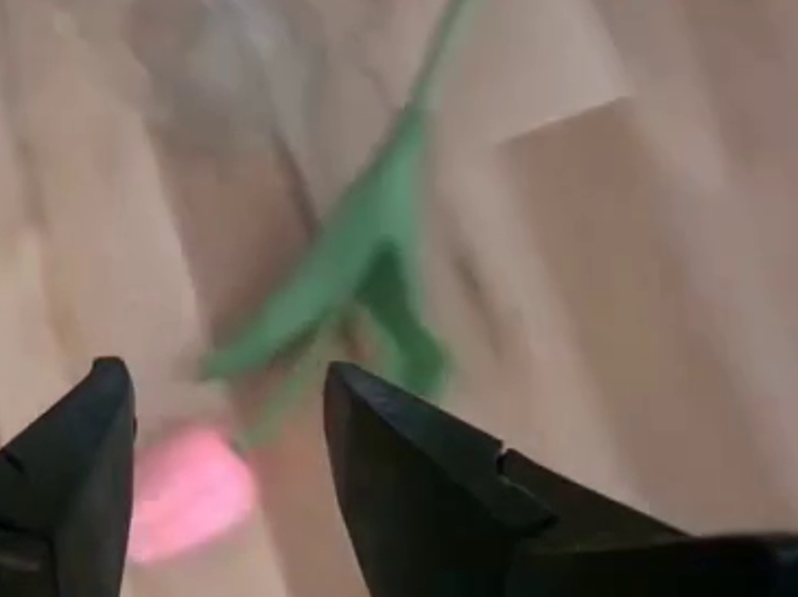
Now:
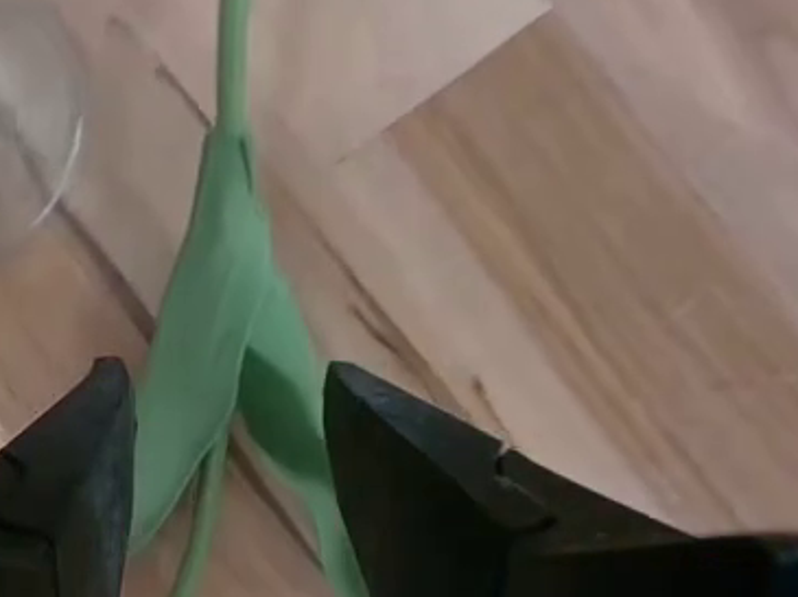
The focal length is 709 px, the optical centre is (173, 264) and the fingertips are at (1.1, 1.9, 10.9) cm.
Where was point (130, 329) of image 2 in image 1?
[299, 228]
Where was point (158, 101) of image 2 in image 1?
[362, 92]
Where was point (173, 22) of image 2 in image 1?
[393, 44]
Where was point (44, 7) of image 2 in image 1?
[309, 13]
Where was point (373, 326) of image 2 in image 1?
[466, 267]
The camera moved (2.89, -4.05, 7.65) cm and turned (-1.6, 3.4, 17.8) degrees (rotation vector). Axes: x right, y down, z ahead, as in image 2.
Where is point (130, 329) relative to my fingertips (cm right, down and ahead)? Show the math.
Same point in image 1: (299, 228)
Lens distortion: small
Without the rotation = (299, 228) rotated by (1.6, -3.4, -17.8) degrees = (237, 179)
Shift in y = 179 - 329 = -150 px
Pixels from centre = 179 - 264 = -85 px
Depth = (focal length * move down - pixels from centre * move ahead) / shift = (709 * (-4.05) - (-85) * 7.65) / (-150) = (-2871.45 - (-650.25)) / (-150) = -2221.2 / (-150) = 14.8 cm
Right of the camera = (x - centre x) * depth / focal length = (130 - 173) * 14.8 / 709 = -0.9 cm
Down from the camera = (y - centre y) * depth / focal length = (329 - 264) * 14.8 / 709 = 1.4 cm
Offset = (right, down, depth) - fingertips = (-0.9, 1.4, 14.8) - (1.1, 1.9, 10.9) = (-2.0, -0.5, 3.9) cm
Between the fingers? no
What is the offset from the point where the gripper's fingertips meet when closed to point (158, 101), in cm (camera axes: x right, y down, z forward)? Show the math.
Same point in image 1: (362, 92)
Lens distortion: small
Without the rotation = (362, 92) rotated by (1.6, -3.4, -17.8) degrees = (256, 30)
Shift in x = 256 - 158 = 98 px
Pixels from centre = 256 - 173 = 83 px
Depth = (focal length * move right - pixels from centre * move ahead) / shift = (709 * 2.89 - 83 * 7.65) / 98 = (2049.01 - 634.95) / 98 = 1414.06 / 98 = 14.4 cm
Right of the camera = (x - centre x) * depth / focal length = (158 - 173) * 14.4 / 709 = -0.3 cm
Down from the camera = (y - centre y) * depth / focal length = (101 - 264) * 14.4 / 709 = -3.3 cm
Offset = (right, down, depth) - fingertips = (-0.3, -3.3, 14.4) - (1.1, 1.9, 10.9) = (-1.4, -5.2, 3.5) cm
Between the fingers? no
